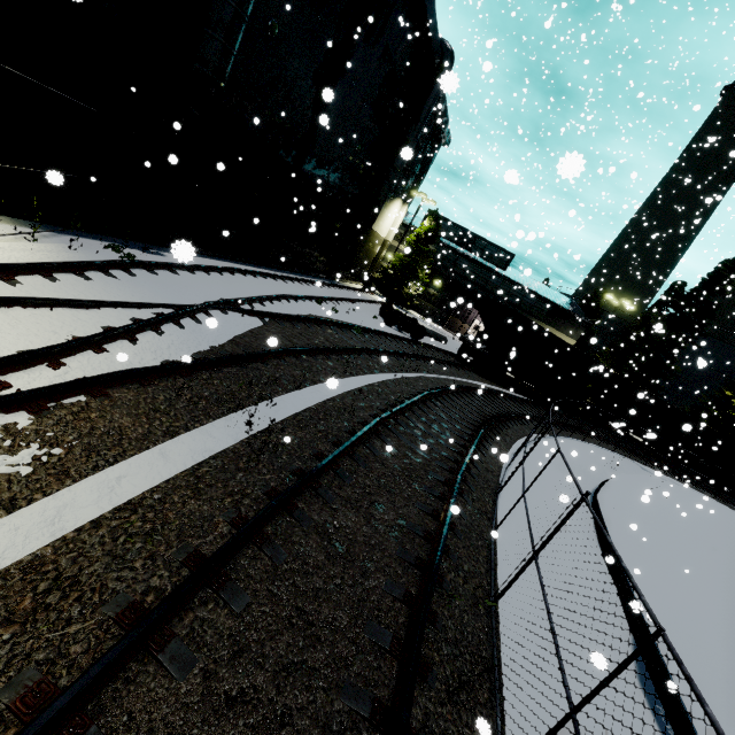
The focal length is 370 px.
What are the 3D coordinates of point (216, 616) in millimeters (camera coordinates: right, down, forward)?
(-1306, 2150, 3178)

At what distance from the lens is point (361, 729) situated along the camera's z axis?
117 inches

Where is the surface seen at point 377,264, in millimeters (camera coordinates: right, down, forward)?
(1004, -10567, 37781)

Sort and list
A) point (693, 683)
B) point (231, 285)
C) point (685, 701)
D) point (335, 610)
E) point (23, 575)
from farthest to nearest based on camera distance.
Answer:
1. point (231, 285)
2. point (685, 701)
3. point (335, 610)
4. point (23, 575)
5. point (693, 683)

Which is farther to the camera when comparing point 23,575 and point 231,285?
point 231,285

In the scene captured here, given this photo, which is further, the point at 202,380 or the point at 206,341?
the point at 206,341

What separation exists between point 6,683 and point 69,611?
49 centimetres

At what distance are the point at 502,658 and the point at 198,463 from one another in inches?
178

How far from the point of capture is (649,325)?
1635 inches

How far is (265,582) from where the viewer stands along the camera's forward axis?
3.68 meters

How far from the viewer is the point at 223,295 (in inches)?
424

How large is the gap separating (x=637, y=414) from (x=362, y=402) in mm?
30487

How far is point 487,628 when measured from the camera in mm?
4742

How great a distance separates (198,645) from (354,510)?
106 inches

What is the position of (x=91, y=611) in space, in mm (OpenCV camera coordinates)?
(-2084, 1842, 2773)

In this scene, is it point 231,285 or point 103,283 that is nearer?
point 103,283

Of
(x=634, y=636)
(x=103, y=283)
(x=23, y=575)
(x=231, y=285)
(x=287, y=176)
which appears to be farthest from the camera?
(x=287, y=176)

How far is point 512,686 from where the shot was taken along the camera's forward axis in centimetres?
423

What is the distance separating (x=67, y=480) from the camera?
12.1 ft

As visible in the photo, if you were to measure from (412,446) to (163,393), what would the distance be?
521cm

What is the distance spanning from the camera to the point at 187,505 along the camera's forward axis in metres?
4.07

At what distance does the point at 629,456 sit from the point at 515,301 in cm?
1893

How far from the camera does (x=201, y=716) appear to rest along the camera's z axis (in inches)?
101
